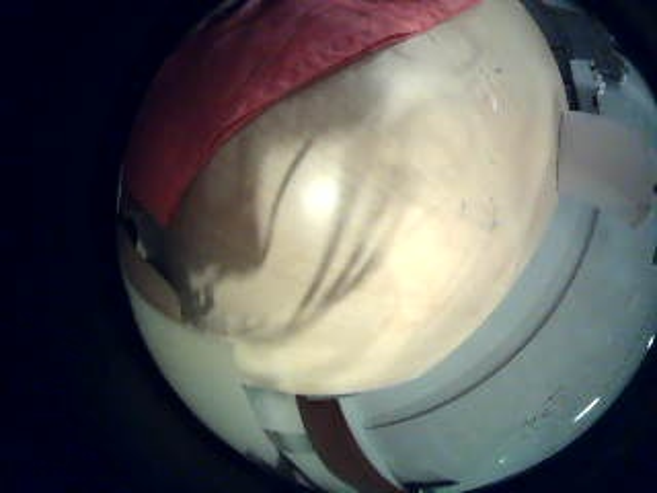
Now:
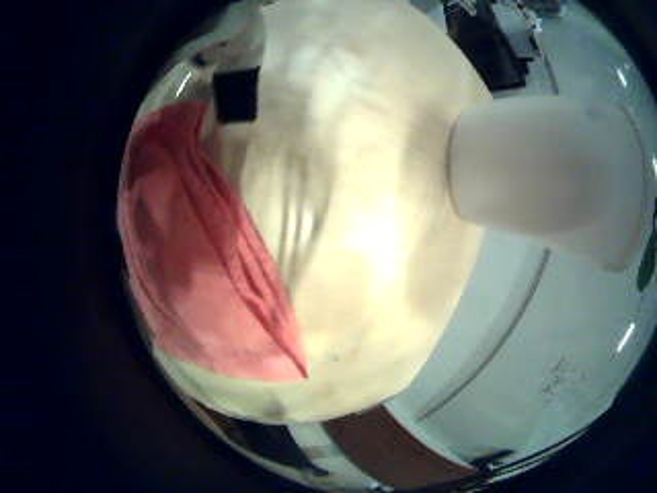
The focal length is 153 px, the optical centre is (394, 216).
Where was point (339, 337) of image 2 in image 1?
[511, 190]
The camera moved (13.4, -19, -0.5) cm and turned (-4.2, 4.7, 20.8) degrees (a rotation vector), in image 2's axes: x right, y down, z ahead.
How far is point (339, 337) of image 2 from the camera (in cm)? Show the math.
In image 1: (511, 190)
Lens distortion: too large to triangulate
Estimated depth ≈ 12.6 cm
